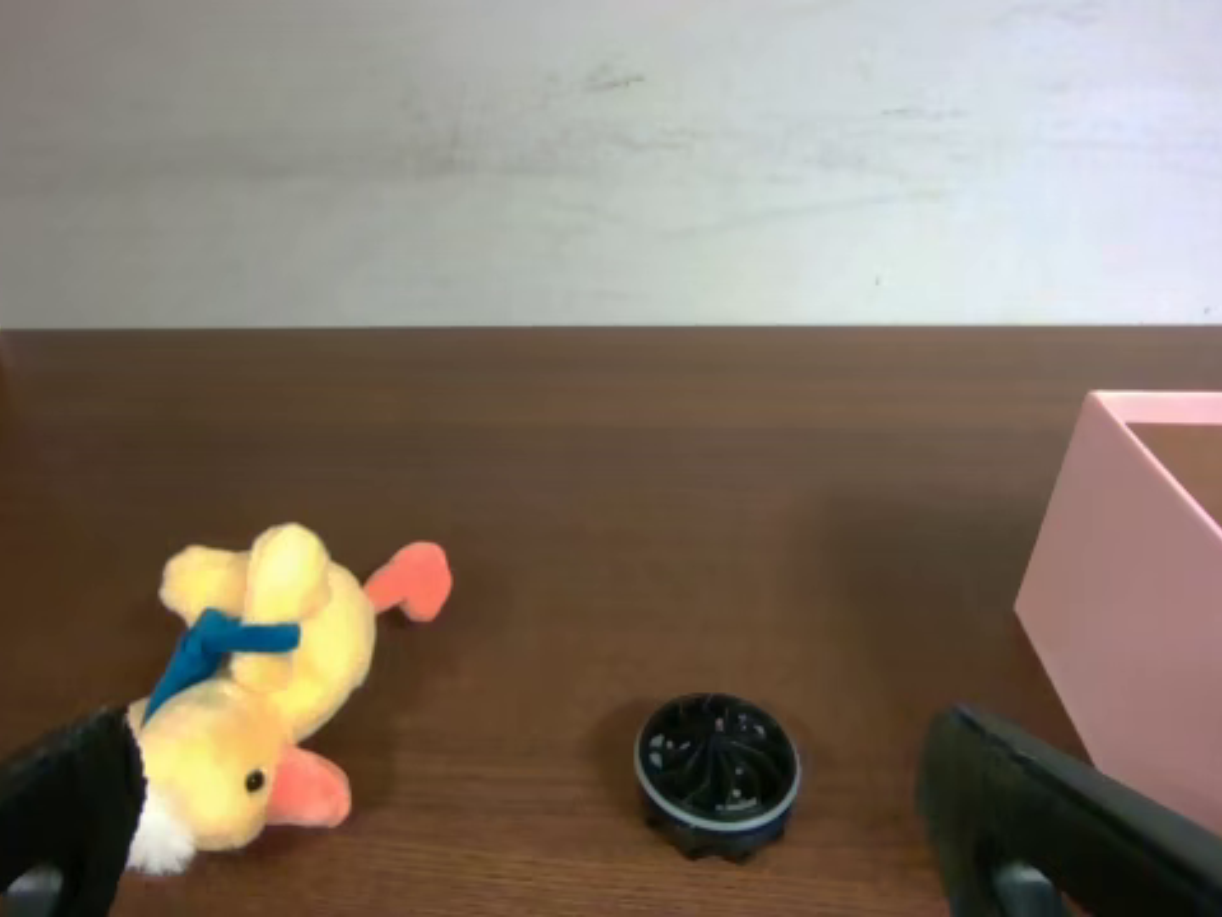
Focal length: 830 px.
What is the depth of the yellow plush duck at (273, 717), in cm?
26.0
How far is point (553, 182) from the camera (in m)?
0.58
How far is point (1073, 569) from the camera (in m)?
0.30
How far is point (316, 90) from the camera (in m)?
0.56
